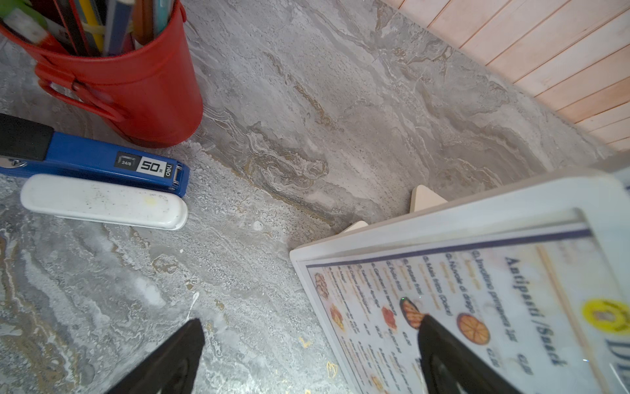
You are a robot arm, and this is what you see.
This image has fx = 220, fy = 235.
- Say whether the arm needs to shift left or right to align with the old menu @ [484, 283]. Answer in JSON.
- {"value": "right"}
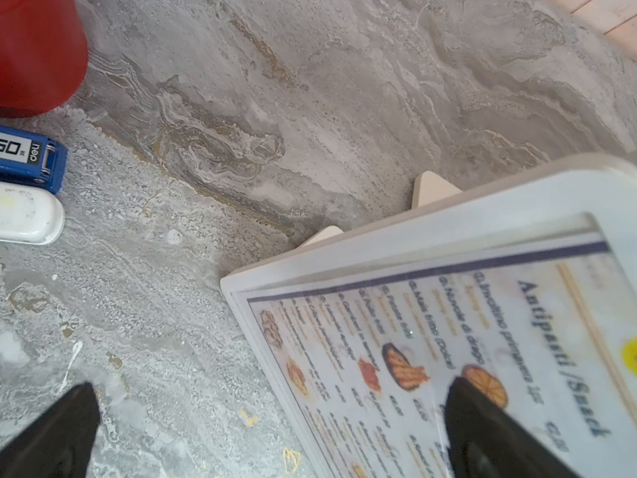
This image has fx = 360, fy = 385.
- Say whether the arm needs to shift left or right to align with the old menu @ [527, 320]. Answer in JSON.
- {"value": "right"}
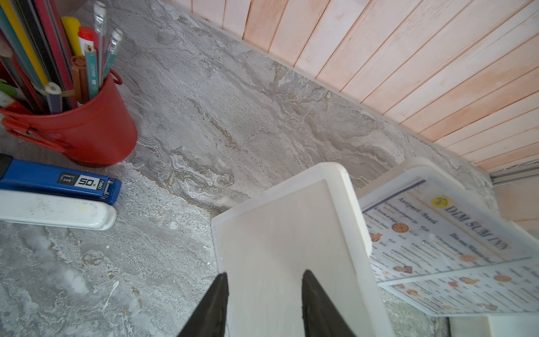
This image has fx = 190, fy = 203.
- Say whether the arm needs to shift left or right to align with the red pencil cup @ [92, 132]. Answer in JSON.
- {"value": "left"}
